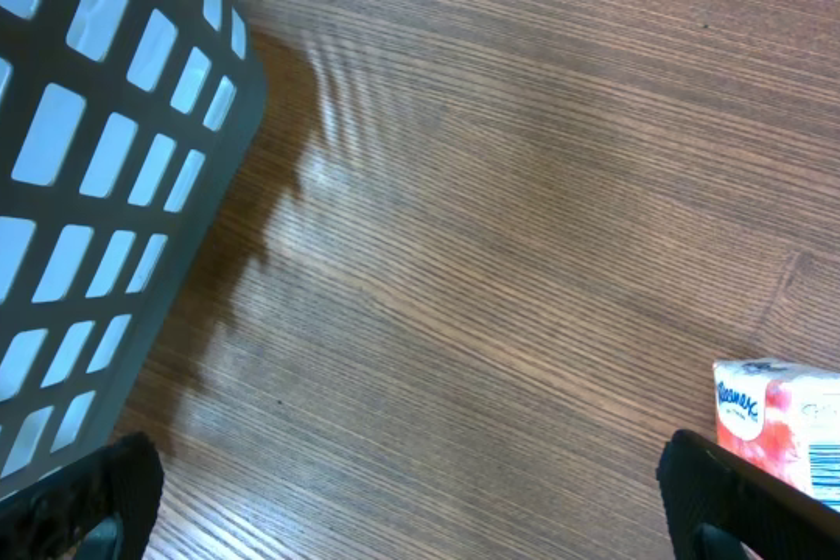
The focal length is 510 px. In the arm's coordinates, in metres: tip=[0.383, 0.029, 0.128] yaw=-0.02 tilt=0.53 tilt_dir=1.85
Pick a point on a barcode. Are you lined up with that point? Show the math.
Barcode: at (836, 479)
Where the gripper would land: (462, 370)
Offset right in the picture ≈ 0.123 m
Offset up in the picture ≈ -0.025 m
Picture right, in the arm's axes = (cos(yaw), sin(yaw)) = (cos(-0.02), sin(-0.02)) = (1.000, -0.020)
Picture up, in the arm's axes = (-sin(yaw), cos(yaw)) = (0.020, 1.000)
Move = offset right × picture right + offset up × picture up = 0.123 × (1.000, -0.020) + (-0.025) × (0.020, 1.000) = (0.122, -0.027) m
Goal = tip + move = (0.383, 0.029) + (0.122, -0.027) = (0.505, 0.002) m
Distance to move = √(0.122² + (-0.027)²) = 0.125 m
Lined up (within 0.02 m)? 0.125 ≥ 0.02, so no
